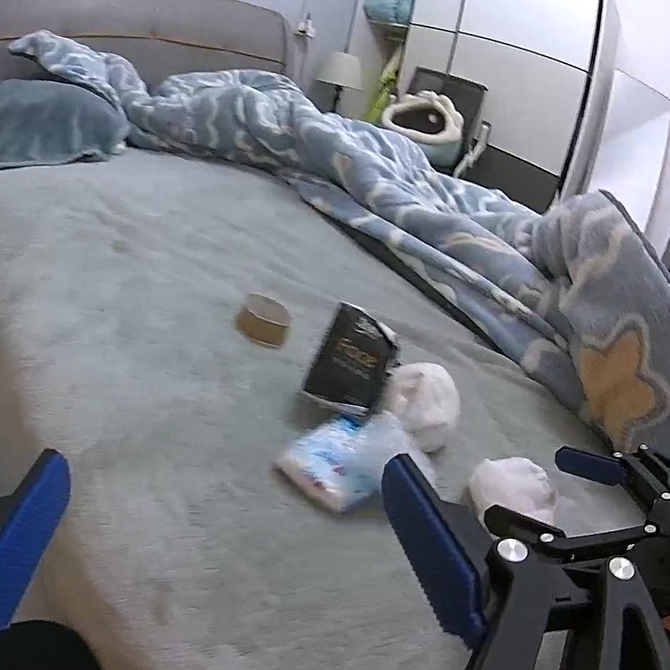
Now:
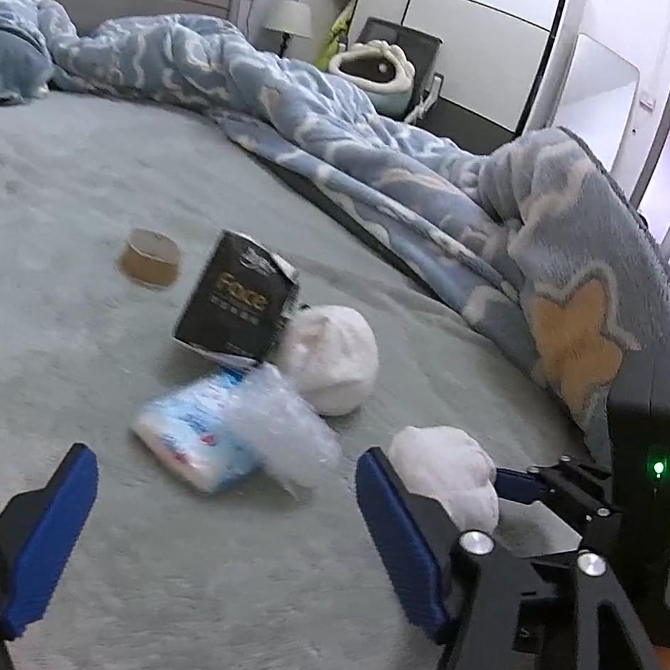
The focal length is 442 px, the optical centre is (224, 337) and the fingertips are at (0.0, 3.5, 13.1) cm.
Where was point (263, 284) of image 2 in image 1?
[373, 346]
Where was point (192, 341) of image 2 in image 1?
[319, 393]
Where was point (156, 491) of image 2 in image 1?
[299, 512]
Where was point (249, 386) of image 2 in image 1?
[372, 428]
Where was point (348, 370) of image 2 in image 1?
[438, 414]
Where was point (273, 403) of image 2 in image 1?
[390, 440]
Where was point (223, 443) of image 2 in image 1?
[350, 473]
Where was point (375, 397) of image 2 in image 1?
[455, 436]
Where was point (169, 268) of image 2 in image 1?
[282, 329]
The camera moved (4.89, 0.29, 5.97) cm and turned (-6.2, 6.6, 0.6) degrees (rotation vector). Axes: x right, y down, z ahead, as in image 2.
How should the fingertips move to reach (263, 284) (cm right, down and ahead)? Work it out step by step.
Same point in image 1: (373, 346)
Lens distortion: too large to triangulate
Depth by eye ~ 26.0 cm
Right of the camera = (x - centre x) * depth / focal length = (263 - 224) * 26.0 / 442 = 2.3 cm
Down from the camera = (y - centre y) * depth / focal length = (284 - 337) * 26.0 / 442 = -3.1 cm
From the fingertips = (right, down, depth) - fingertips = (2.3, -3.1, 26.0) - (0.0, 3.5, 13.1) = (2.3, -6.6, 12.9) cm
Between the fingers? no
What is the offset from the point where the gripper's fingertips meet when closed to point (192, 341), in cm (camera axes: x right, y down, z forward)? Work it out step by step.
Same point in image 1: (319, 393)
Lens distortion: small
With the camera's turn undone = (319, 393) rotated by (6.2, -6.6, -0.6) degrees = (267, 344)
Shift in x = 267 - 192 = 75 px
Pixels from centre = 267 - 224 = 43 px
Depth = (focal length * move right - pixels from centre * move ahead) / shift = (442 * 4.89 - 43 * 5.97) / 75 = (2161.38 - 256.71) / 75 = 1904.67 / 75 = 25.4 cm
Right of the camera = (x - centre x) * depth / focal length = (192 - 224) * 25.4 / 442 = -1.8 cm
Down from the camera = (y - centre y) * depth / focal length = (341 - 337) * 25.4 / 442 = 0.2 cm
From the fingertips = (right, down, depth) - fingertips = (-1.8, 0.2, 25.4) - (0.0, 3.5, 13.1) = (-1.8, -3.3, 12.3) cm
Between the fingers? no
